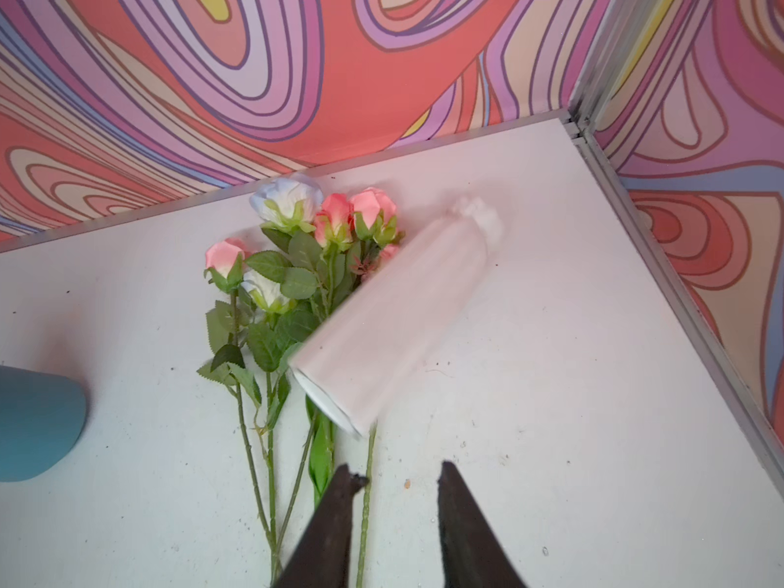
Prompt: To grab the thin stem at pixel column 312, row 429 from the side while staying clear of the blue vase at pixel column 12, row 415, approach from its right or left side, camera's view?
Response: Right.

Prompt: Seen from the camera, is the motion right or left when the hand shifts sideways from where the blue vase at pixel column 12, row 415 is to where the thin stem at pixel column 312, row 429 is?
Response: Right.

